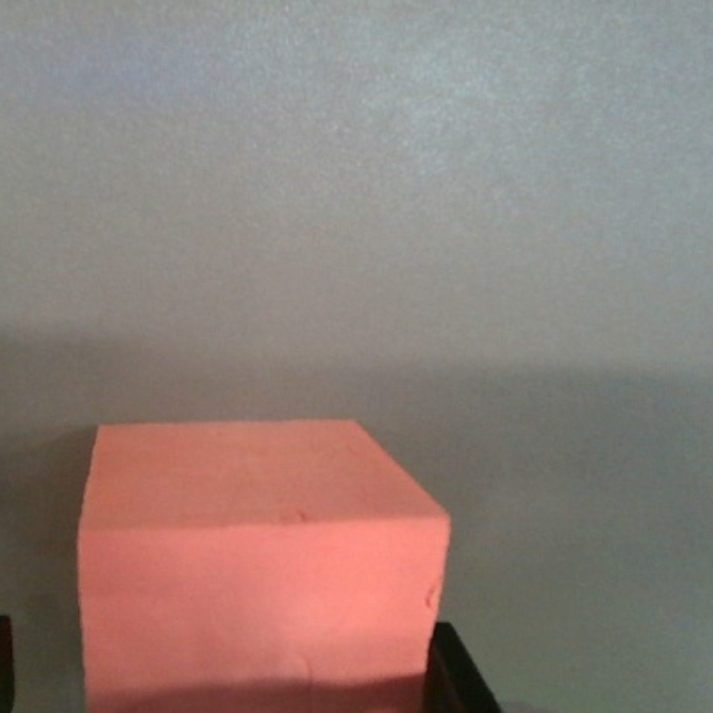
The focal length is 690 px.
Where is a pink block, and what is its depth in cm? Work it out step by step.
Position in the image: (262, 558)
Opposite edges: (82, 617), (434, 617)
Size in pixels = 434 - 82 = 352 px
Real size ~ 6.0 cm
Depth = focal length * real size / size in pixels = 690 * 6.0 / 352 = 11.8 cm
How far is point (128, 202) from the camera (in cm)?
14.9
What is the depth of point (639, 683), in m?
0.206
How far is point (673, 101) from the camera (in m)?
0.163
